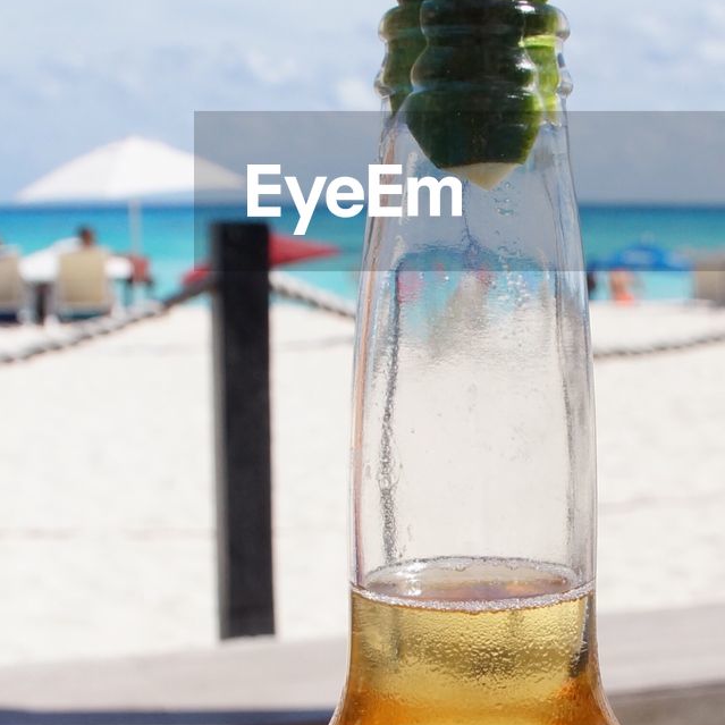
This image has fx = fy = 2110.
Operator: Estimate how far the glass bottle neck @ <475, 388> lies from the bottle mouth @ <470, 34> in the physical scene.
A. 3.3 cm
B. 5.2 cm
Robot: B
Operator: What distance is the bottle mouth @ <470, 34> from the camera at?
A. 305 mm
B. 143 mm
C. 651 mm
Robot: A
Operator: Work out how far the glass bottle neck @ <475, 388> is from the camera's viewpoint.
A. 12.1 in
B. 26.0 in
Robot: A
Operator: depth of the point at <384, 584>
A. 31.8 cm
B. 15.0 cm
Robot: A
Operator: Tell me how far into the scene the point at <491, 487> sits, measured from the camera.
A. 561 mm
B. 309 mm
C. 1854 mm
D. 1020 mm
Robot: B
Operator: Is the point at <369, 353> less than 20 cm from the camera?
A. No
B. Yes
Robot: A
